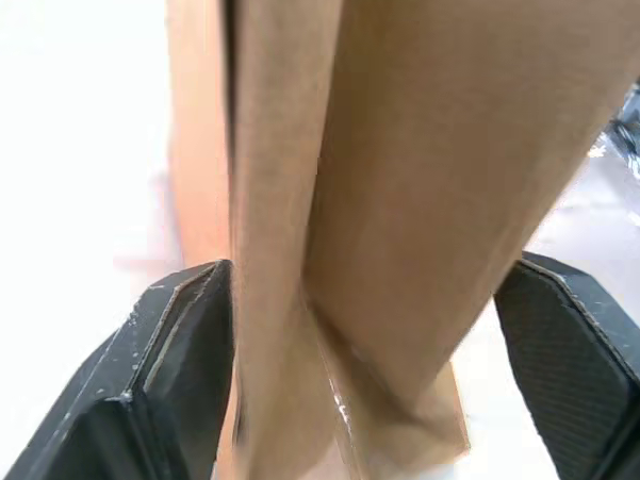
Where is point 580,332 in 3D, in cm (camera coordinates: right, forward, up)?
(4.1, 6.6, -1.5)

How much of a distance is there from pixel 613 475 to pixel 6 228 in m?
0.228

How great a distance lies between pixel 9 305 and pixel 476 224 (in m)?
0.170

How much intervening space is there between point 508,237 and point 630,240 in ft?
0.590

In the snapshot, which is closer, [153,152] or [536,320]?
[536,320]

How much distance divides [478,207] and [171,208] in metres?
0.168

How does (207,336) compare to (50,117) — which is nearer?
(207,336)

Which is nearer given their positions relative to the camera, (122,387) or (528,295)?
(122,387)

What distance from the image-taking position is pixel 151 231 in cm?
19.4

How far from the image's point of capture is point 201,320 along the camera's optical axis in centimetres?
7.1

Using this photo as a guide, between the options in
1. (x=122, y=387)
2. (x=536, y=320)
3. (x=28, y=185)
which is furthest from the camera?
(x=28, y=185)

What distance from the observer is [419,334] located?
94 mm

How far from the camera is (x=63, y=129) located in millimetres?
253

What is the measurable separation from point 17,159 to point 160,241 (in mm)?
110

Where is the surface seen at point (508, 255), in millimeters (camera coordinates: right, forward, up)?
(35, 78, -3)

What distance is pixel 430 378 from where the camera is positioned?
0.102 meters

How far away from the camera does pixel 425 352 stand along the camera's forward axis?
9.6 centimetres

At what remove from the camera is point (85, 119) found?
0.864 feet

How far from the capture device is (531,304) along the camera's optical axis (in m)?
0.077

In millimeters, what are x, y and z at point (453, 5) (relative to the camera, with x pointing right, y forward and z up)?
(19, 61, 34)

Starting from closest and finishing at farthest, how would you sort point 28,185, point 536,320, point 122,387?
point 122,387 → point 536,320 → point 28,185

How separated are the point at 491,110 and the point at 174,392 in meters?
0.063

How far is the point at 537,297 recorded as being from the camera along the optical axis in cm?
7.6
